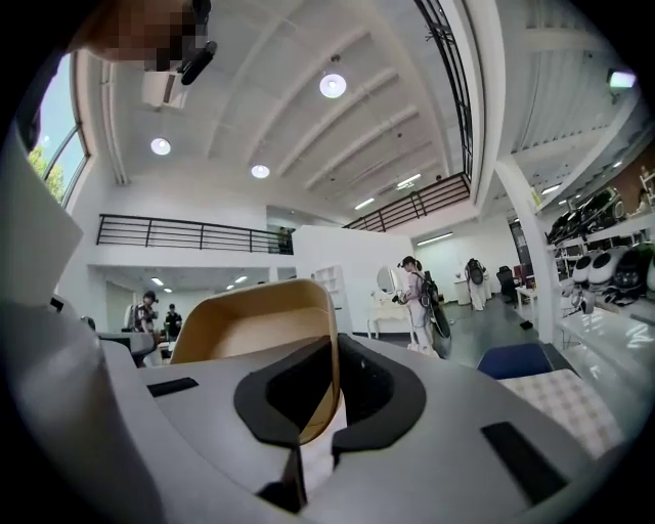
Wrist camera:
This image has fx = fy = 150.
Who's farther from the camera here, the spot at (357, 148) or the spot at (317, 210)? the spot at (317, 210)
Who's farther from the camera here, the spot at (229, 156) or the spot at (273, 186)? the spot at (273, 186)
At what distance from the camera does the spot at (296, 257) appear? about 5.30 meters
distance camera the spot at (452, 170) about 4.78 meters
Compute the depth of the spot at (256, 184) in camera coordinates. about 5.13 meters
